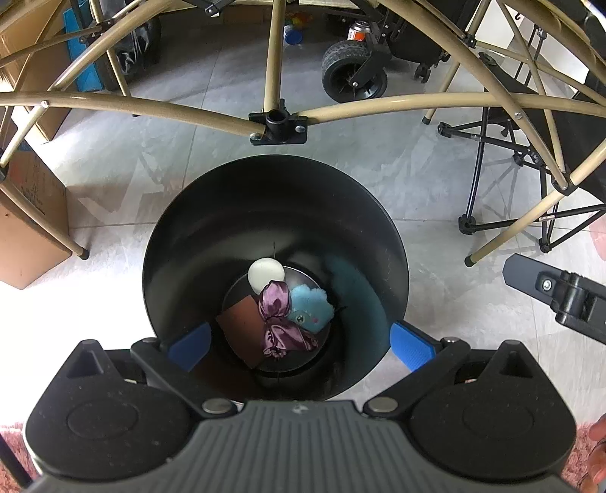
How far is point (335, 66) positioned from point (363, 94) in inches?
4.59

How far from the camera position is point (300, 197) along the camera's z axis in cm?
30.3

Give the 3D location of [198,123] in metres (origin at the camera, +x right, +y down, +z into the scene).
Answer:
(-0.083, -0.104, 0.200)

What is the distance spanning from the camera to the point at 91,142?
0.59 meters

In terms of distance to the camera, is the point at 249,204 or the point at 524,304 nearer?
the point at 249,204

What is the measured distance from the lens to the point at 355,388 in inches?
17.54

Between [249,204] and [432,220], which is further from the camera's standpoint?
[432,220]

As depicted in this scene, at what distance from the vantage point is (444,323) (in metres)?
0.49

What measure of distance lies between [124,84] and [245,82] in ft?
1.14

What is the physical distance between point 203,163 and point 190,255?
37.6cm

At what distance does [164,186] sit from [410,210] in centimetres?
53.6

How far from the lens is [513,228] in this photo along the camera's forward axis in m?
0.39

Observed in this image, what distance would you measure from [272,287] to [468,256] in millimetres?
425

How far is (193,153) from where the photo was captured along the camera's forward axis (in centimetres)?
58.6

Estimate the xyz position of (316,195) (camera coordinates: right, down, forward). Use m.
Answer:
(0.016, -0.061, 0.294)

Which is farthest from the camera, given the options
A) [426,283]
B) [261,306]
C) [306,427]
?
[426,283]

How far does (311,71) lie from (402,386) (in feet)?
2.94

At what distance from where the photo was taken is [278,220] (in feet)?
1.16

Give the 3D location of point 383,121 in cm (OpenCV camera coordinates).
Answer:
(21.7, -35.2, 67.5)

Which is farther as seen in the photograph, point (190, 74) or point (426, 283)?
point (190, 74)

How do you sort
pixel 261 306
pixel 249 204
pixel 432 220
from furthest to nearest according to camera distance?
1. pixel 432 220
2. pixel 261 306
3. pixel 249 204

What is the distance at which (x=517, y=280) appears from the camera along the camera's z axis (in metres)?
0.13

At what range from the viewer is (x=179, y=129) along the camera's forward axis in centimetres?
61.2
